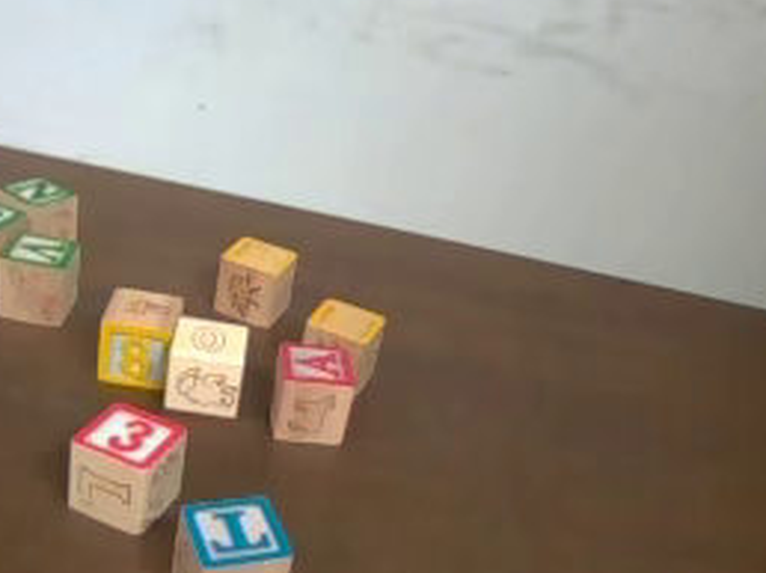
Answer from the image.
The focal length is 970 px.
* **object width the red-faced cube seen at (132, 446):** 0.039 m
